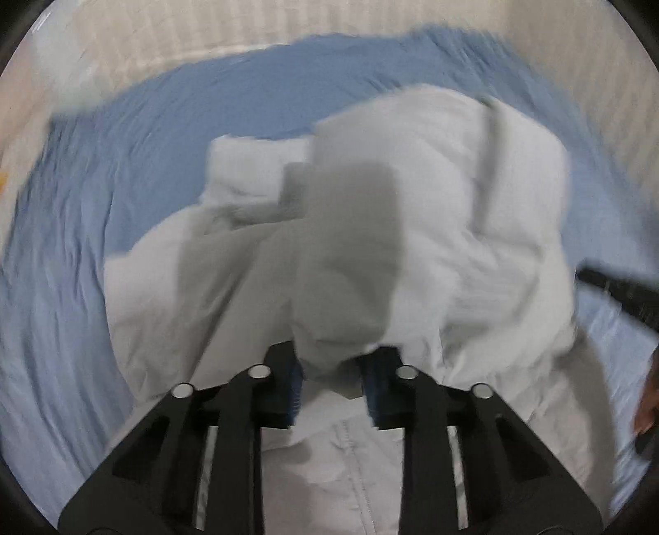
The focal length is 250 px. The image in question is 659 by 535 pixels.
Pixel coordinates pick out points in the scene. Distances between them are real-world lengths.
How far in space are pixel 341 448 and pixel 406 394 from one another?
11.4 centimetres

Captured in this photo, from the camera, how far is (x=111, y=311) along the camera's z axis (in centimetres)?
15.9

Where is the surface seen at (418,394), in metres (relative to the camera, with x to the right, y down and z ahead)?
(0.026, 0.036, 0.066)

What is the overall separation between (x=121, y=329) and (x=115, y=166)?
0.390 m

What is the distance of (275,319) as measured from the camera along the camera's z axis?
162 millimetres

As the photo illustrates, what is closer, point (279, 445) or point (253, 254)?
point (279, 445)

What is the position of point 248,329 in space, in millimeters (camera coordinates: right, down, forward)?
(-53, 39, 164)

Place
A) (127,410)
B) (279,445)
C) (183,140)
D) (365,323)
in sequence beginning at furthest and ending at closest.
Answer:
(183,140)
(127,410)
(279,445)
(365,323)

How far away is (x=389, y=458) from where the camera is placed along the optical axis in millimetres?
142

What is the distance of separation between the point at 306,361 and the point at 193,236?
0.168 m

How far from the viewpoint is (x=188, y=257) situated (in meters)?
0.187

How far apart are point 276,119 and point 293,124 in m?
0.038

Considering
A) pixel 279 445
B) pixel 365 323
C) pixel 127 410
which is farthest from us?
pixel 127 410

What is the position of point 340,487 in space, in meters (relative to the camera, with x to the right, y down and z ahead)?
(0.009, 0.149, 0.131)

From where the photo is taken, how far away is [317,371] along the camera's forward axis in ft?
0.304

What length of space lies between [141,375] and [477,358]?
25.1cm

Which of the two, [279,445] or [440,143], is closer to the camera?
[440,143]

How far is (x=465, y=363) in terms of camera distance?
15.0 centimetres

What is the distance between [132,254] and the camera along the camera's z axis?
0.596 ft

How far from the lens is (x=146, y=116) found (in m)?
0.417

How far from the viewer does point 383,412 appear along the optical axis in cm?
6.5

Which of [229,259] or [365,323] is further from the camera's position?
[229,259]

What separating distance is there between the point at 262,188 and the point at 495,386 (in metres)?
0.263
